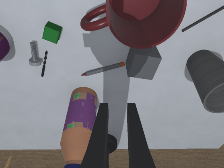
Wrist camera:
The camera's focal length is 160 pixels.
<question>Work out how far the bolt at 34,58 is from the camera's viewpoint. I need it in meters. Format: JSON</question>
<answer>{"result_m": 0.278}</answer>
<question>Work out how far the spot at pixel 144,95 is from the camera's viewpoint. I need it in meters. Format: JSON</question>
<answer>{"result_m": 0.358}</answer>
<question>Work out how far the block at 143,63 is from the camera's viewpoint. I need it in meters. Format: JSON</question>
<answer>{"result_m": 0.251}</answer>
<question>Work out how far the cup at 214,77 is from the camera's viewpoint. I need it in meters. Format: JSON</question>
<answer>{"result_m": 0.226}</answer>
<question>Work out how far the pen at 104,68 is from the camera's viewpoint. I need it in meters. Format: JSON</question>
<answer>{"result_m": 0.300}</answer>
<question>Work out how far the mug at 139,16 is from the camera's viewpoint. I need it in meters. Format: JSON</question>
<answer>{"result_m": 0.244}</answer>
